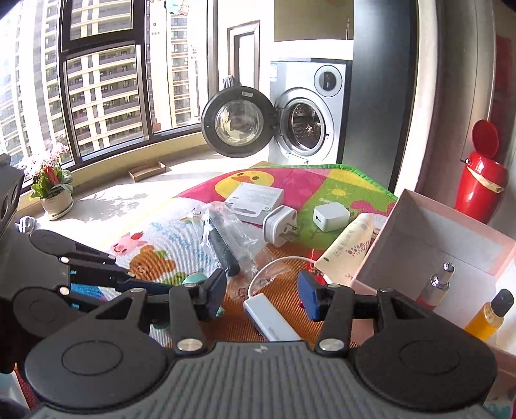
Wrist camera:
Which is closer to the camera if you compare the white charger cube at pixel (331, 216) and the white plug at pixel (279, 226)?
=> The white plug
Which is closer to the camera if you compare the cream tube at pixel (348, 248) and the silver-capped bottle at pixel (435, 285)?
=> The silver-capped bottle
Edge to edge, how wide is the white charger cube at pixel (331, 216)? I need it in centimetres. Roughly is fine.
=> 5 centimetres
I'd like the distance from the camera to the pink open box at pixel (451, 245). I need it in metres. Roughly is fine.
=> 0.25 metres
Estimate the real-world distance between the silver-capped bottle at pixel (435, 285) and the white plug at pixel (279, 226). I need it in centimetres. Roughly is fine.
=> 17 centimetres
